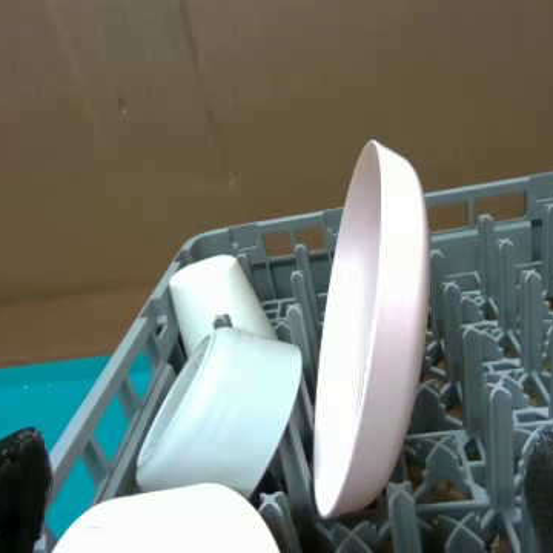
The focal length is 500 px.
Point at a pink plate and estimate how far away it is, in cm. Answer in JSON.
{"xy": [380, 281], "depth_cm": 17.4}
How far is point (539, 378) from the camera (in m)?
0.338
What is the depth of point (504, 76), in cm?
51.1
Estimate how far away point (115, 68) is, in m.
0.556
